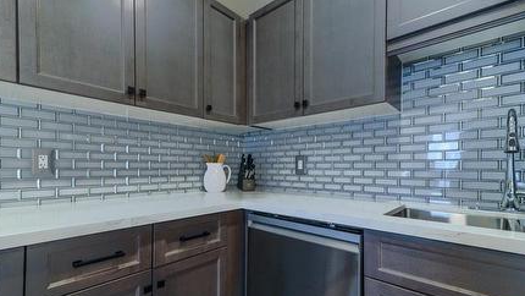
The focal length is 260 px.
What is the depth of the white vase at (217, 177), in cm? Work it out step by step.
Endpoints: (216, 162), (216, 192)
True size: about 21.8 cm
Size in the image = 192 - 162 = 30 px
Distance from the camera = focal length * true size / size in the image = 260 * 21.8 / 30 = 188.9 cm
